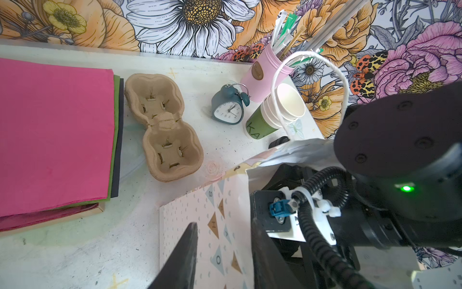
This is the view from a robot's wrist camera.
the teal alarm clock left-right relation to gripper: right
the teal alarm clock forward separation from the jaw tips along the approach axis: 0.336 meters
